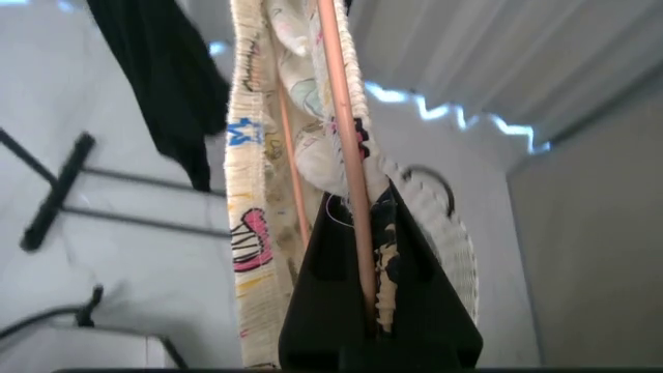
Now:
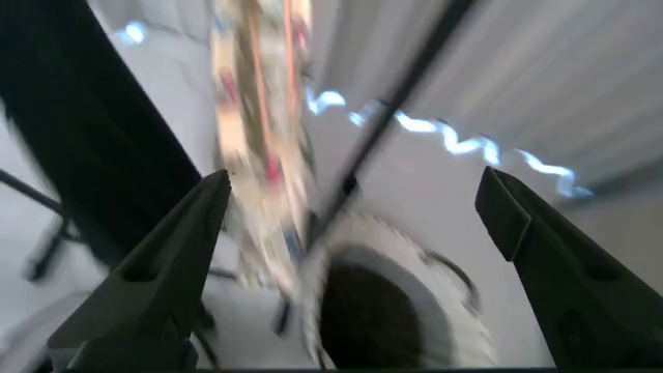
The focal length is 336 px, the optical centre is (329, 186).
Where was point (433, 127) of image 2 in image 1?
[406, 98]
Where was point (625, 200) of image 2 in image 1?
[581, 141]
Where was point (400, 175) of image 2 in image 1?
[379, 142]
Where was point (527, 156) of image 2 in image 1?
[495, 119]
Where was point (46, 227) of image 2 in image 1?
[39, 200]
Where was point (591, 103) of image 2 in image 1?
[541, 55]
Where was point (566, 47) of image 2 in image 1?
[512, 1]
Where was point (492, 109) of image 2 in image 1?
[456, 71]
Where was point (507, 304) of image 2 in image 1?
[489, 251]
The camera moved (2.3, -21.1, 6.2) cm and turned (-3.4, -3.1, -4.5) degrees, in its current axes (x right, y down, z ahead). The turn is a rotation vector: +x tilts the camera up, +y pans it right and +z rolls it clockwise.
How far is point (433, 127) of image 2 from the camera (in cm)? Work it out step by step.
Same point in image 1: (406, 98)
Lens distortion: small
With the camera's turn undone = (406, 98) rotated by (3.4, 3.1, 4.5) degrees = (435, 82)
Parallax in y = 82 − 127 = -45 px
Pixels from centre = 82 − 186 = -104 px
Depth = (focal length × move down − pixels from centre × move ahead) ÷ parallax = (336 × (-21.1) − (-104) × 6.2) ÷ (-45) = (-7089.6 − (-644.8)) ÷ (-45) = -6444.8 ÷ (-45) = 143.2 cm
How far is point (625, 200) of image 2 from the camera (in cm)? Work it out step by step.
Same point in image 1: (581, 141)
Lens distortion: small
With the camera's turn undone = (581, 141) rotated by (3.4, 3.1, 4.5) degrees = (617, 140)
Parallax in y = 140 − 200 = -60 px
Pixels from centre = 140 − 186 = -46 px
Depth = (focal length × move down − pixels from centre × move ahead) ÷ parallax = (336 × (-21.1) − (-46) × 6.2) ÷ (-60) = (-7089.6 − (-285.2)) ÷ (-60) = -6804.4 ÷ (-60) = 113.4 cm
